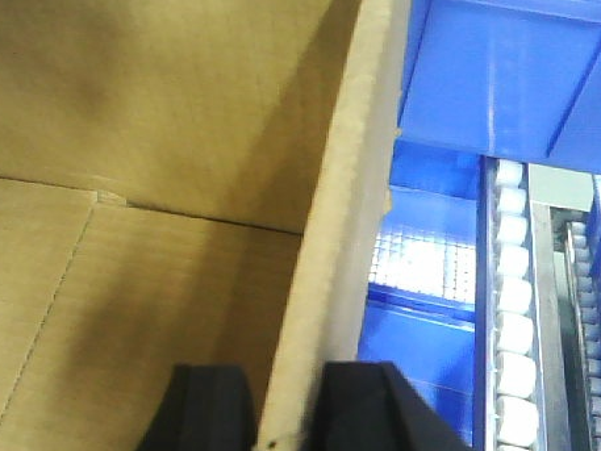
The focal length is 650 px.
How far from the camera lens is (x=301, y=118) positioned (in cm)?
28.0

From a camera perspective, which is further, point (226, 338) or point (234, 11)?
point (226, 338)

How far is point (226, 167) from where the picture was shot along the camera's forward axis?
12.35 inches

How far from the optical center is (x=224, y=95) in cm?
26.9

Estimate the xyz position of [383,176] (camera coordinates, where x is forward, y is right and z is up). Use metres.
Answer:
(0.195, 0.025, 0.015)

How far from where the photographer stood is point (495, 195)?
24.71 inches

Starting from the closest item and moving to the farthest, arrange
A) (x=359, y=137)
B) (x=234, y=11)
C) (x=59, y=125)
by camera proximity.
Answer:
(x=359, y=137) → (x=234, y=11) → (x=59, y=125)

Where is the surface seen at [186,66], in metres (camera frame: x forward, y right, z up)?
(0.254, -0.045, 0.062)

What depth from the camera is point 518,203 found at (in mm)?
623

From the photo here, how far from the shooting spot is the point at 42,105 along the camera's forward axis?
0.970 feet

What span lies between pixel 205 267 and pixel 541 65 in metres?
0.356

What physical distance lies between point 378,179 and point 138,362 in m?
0.160

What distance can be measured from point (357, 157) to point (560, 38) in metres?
0.456

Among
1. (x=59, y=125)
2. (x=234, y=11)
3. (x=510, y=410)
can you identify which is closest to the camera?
(x=234, y=11)

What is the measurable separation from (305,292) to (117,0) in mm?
175

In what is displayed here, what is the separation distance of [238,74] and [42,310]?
15.2 cm

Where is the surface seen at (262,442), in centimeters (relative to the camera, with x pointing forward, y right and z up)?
(9.2, -0.5, -3.1)

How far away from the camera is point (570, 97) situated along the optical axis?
55.2 cm

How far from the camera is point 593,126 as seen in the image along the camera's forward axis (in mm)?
565

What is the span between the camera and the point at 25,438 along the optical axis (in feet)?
0.917

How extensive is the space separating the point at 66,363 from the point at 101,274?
49mm

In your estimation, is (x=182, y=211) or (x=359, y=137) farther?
(x=182, y=211)

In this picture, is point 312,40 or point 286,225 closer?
point 312,40
